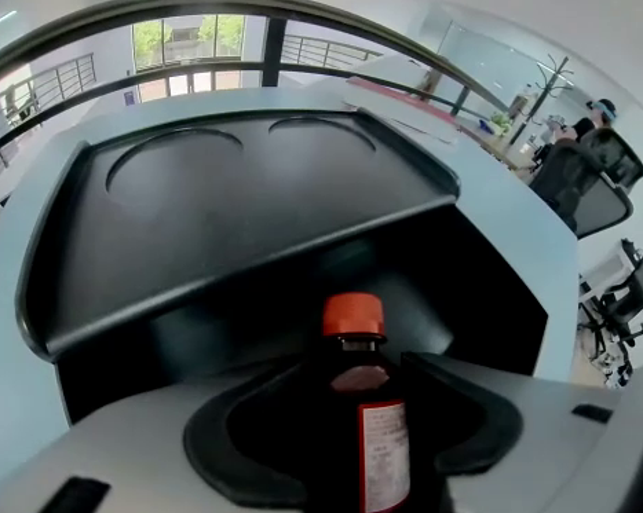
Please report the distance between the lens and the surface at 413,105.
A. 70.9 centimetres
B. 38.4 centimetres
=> B
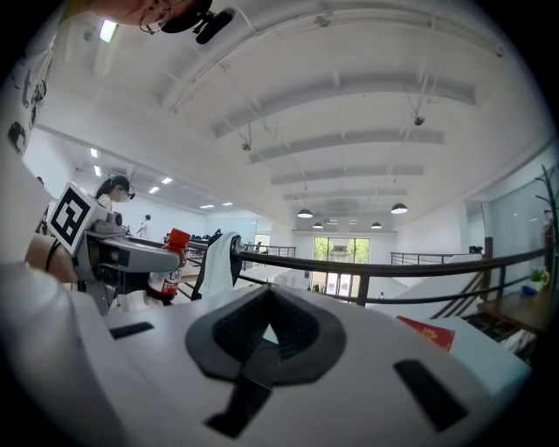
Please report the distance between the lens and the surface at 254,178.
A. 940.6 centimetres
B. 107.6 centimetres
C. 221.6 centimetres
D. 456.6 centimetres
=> D
